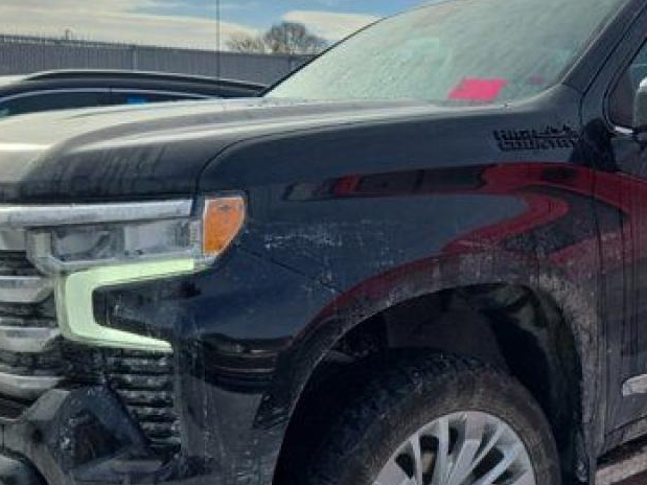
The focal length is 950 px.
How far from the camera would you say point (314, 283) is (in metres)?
2.15

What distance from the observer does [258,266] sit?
2096mm

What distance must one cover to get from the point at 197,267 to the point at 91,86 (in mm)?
3454

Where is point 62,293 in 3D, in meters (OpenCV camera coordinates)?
(-0.55, 0.11, 2.11)

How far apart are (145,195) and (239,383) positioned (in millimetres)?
447

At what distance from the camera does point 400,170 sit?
234cm

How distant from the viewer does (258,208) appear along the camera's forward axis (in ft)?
6.97

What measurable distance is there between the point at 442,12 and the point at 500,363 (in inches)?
63.7

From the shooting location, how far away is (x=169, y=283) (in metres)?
2.05

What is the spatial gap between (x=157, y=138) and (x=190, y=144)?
0.13m

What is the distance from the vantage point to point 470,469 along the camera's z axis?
97.9 inches

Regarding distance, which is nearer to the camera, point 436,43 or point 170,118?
point 170,118

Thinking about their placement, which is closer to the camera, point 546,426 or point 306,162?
point 306,162

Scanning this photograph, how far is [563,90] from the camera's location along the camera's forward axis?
2.75 metres

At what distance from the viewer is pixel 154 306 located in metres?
2.04

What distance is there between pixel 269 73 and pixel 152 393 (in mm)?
18066

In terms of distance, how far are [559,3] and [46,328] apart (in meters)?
2.08

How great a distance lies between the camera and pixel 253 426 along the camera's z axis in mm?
2084

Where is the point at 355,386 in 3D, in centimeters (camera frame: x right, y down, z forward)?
(8, 36, 237)

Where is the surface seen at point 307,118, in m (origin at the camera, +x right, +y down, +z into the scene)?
(-0.04, -0.32, 2.52)

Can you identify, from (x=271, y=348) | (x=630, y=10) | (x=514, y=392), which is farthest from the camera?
(x=630, y=10)

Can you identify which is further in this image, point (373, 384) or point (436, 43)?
point (436, 43)

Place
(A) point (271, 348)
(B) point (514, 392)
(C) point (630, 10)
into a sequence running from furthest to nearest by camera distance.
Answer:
(C) point (630, 10)
(B) point (514, 392)
(A) point (271, 348)
